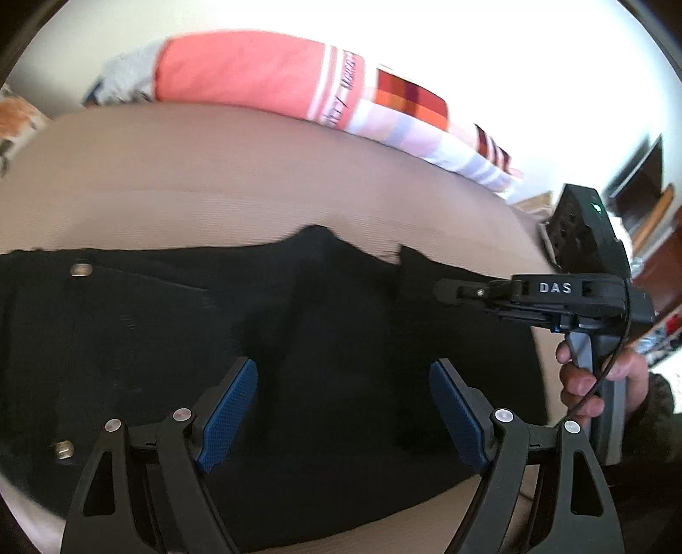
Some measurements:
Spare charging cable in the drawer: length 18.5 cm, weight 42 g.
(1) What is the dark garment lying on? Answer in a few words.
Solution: A beige bed or mattress
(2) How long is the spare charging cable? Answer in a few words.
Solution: 18.5 cm
(3) Estimate the camera's range to the beige bed located at (254,169). Measure in centimetres.
Solution: 29.0cm
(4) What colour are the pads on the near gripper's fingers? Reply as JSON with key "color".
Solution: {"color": "blue"}
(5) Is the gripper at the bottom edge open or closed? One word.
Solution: Open
